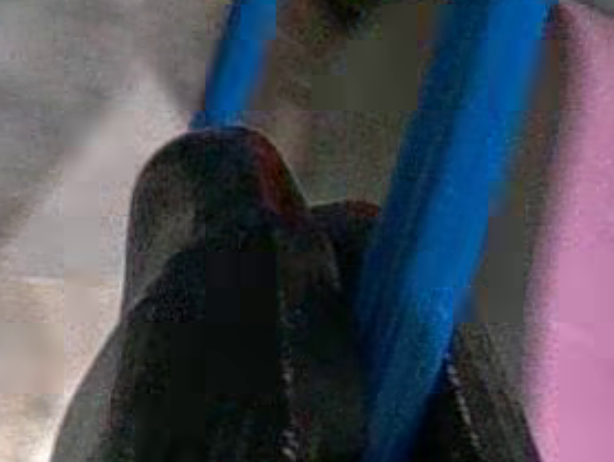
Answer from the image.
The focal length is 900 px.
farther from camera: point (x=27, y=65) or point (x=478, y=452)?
Point (x=27, y=65) is the farther one.
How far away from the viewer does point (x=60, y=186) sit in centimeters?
80.1 cm from the camera.
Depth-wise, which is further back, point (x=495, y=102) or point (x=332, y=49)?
Point (x=332, y=49) is deeper.
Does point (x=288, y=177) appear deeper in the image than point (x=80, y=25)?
No.
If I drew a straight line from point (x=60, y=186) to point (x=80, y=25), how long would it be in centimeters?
The distance is about 17.7 cm.
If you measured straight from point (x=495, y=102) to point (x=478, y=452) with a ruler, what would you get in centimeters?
They're about 2.4 cm apart.
